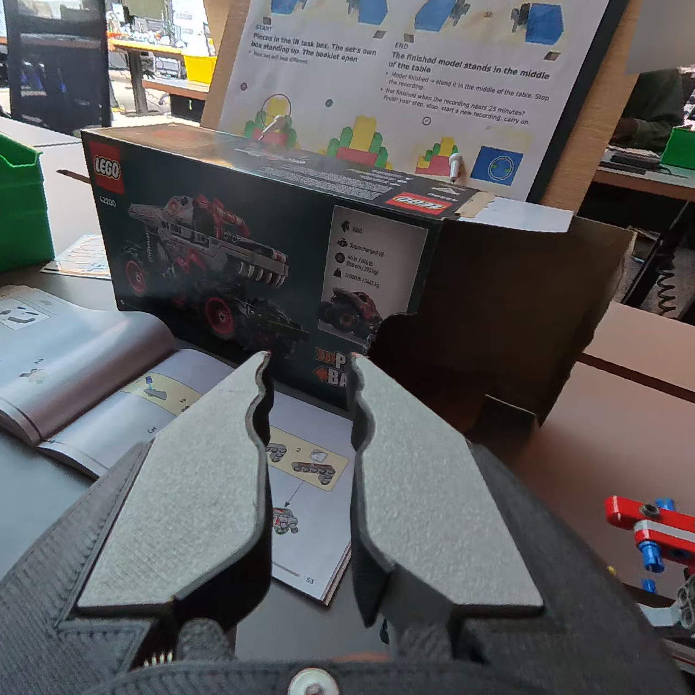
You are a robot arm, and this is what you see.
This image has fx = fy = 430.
Which object lies further away from the lens, the surface at (292, 245) or the surface at (175, 291)?
the surface at (175, 291)

How distant is the surface at (115, 226) from the surface at (175, 291)?
roughly 2.6 in

Length of the straight line joining the surface at (547, 118) and the surface at (58, 299)?
roughly 16.6 in

